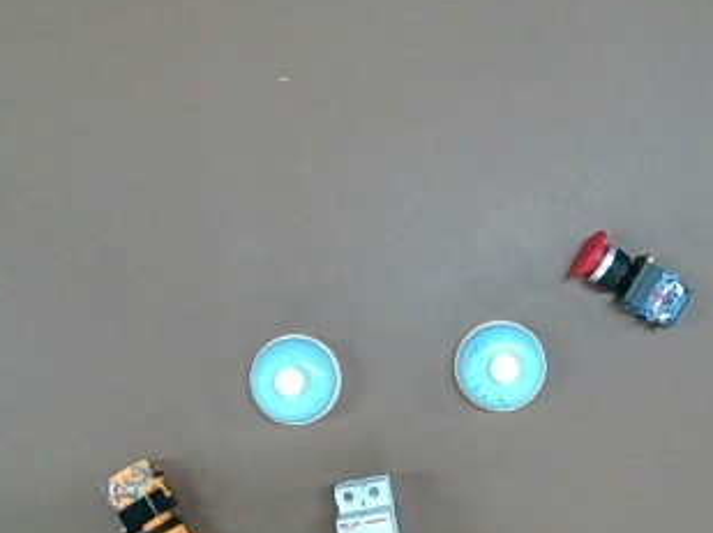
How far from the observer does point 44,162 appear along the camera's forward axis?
66.5 centimetres

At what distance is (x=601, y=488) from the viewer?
0.62 m

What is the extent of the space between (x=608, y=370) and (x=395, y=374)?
0.499 ft

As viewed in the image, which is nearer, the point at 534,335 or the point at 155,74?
the point at 534,335

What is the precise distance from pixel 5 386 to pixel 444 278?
32.4 cm

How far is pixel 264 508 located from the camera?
2.089ft

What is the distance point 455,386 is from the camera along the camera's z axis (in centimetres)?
63.3

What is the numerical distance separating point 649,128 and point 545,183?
8.4 centimetres

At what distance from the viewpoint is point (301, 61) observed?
2.153 ft

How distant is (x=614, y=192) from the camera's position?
633 mm

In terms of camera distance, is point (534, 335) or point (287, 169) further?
point (287, 169)

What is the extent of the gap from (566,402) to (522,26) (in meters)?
0.27

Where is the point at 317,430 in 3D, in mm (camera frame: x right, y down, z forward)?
(-28, 118, 638)

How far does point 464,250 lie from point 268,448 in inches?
7.87

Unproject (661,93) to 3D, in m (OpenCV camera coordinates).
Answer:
(0.218, -0.123, 0.635)

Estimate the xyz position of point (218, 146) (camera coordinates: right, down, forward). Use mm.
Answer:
(-98, -84, 657)

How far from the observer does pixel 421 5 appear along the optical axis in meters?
0.65

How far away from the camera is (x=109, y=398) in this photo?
650 mm

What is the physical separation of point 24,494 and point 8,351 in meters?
0.10

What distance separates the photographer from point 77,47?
0.67 meters
